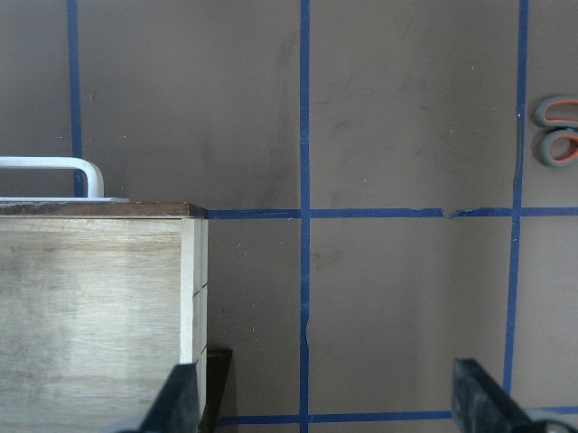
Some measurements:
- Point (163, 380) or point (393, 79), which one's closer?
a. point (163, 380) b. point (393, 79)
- a
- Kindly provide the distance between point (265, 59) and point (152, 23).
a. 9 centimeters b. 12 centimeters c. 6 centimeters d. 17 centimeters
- b
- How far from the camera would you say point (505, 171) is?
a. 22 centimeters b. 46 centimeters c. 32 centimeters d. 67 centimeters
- b
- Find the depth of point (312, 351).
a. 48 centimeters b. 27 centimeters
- a
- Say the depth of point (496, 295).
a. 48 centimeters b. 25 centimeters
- a
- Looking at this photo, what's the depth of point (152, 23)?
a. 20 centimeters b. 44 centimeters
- b
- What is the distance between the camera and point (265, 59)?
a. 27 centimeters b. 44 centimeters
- b
